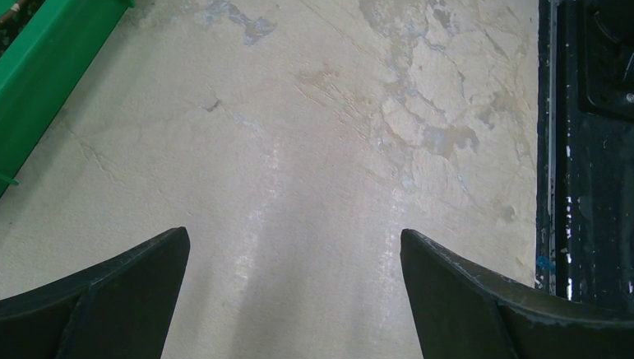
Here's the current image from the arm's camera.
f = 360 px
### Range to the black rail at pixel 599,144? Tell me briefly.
The range from the camera to the black rail at pixel 599,144 is 29.8cm.

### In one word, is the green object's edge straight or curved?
Straight

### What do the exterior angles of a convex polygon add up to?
The exterior angles of a convex polygon, one at each vertex, add up to 360 degrees.

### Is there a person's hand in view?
No, there isn't.

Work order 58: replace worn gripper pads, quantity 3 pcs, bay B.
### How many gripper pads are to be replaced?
3 pcs

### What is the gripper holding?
Nothing.

